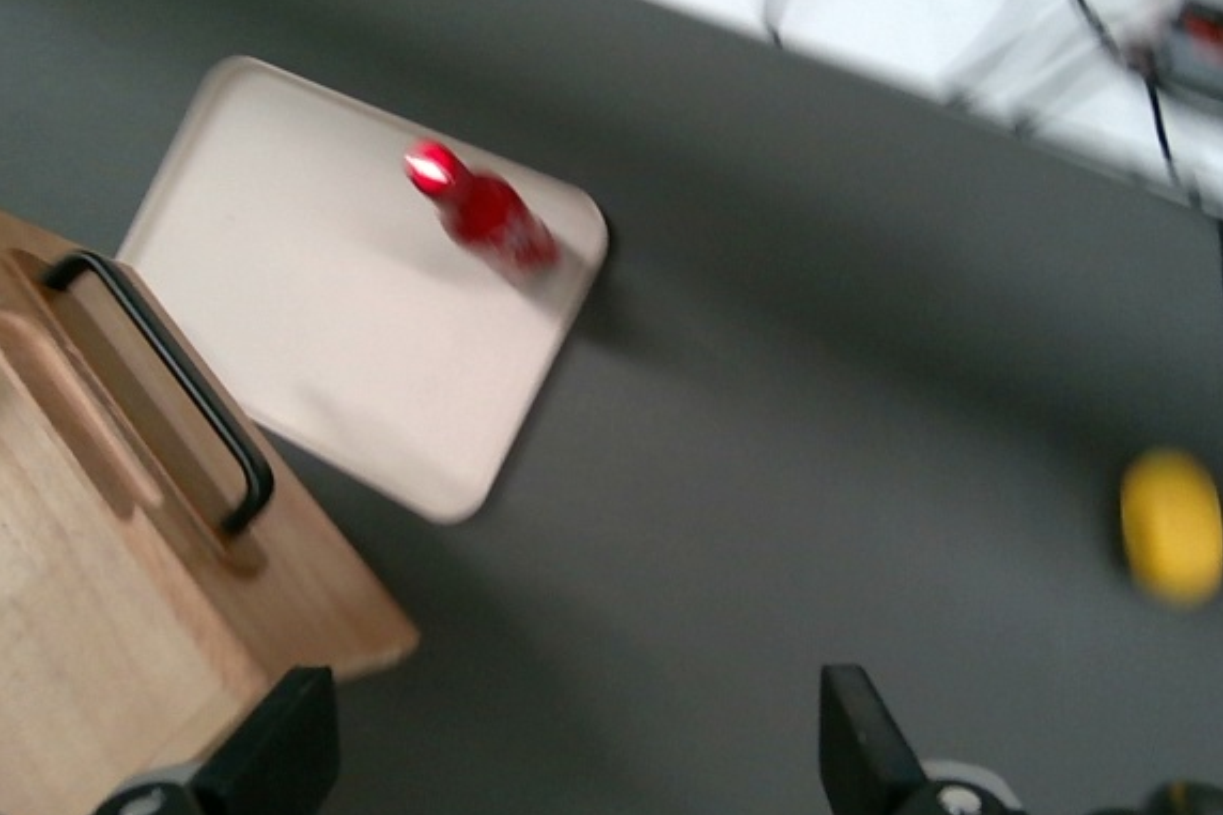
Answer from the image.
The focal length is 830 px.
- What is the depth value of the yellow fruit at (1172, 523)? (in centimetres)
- ~50.6 cm.
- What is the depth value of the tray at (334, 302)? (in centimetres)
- ~65.8 cm.
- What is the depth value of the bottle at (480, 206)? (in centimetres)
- ~49.7 cm.
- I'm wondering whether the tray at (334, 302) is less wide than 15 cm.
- Nope.
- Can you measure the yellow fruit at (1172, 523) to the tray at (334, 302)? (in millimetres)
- ~610 mm.
